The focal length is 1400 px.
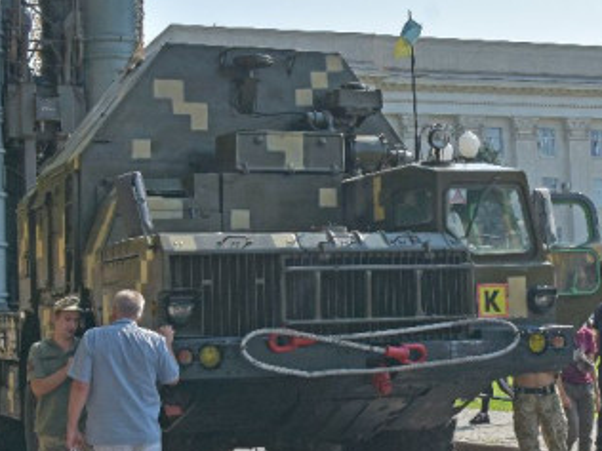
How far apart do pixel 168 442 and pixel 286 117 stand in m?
3.53

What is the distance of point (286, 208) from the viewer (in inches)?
469

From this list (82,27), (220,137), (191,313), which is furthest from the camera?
(82,27)

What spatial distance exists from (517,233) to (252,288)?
8.29 ft

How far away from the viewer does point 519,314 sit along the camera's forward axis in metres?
11.1

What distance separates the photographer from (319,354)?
32.6 ft

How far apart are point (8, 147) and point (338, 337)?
9.34m

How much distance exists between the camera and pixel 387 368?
9984mm

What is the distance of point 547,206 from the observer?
38.4 ft

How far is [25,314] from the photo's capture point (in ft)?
45.9

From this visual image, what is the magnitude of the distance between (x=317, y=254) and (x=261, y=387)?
1066 millimetres

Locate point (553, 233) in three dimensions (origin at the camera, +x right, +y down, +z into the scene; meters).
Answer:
(2.13, 0.06, 11.69)

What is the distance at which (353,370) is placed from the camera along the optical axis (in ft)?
32.7

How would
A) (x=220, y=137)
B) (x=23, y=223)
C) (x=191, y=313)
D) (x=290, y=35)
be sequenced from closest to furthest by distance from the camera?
(x=191, y=313), (x=220, y=137), (x=23, y=223), (x=290, y=35)

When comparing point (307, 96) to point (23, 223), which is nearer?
point (307, 96)

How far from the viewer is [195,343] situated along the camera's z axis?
9674 mm

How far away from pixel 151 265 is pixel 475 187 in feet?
9.53

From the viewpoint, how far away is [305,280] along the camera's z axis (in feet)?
33.5

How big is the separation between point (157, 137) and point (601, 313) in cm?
466

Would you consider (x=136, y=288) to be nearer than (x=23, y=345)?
Yes

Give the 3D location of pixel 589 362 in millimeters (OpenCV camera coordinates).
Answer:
(2709, 1293, 12996)

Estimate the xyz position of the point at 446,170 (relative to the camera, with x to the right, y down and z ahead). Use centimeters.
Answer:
(118, -45, 1135)

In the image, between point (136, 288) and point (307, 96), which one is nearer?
point (136, 288)
